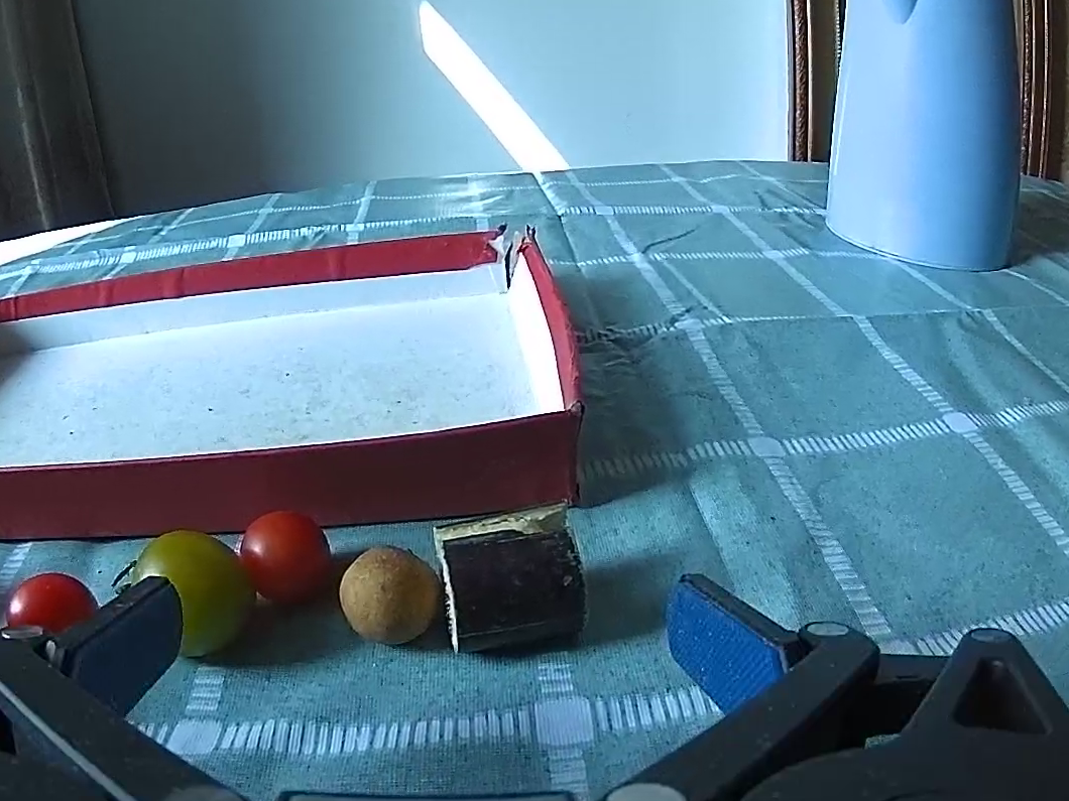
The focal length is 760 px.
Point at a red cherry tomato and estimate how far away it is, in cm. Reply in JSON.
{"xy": [284, 552], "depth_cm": 20.3}
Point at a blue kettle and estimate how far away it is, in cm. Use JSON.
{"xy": [929, 107], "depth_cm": 36.8}
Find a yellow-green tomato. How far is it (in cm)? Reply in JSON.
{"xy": [212, 584], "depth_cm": 18.4}
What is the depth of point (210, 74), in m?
1.19
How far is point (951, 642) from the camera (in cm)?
15.7
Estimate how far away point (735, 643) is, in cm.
10.1
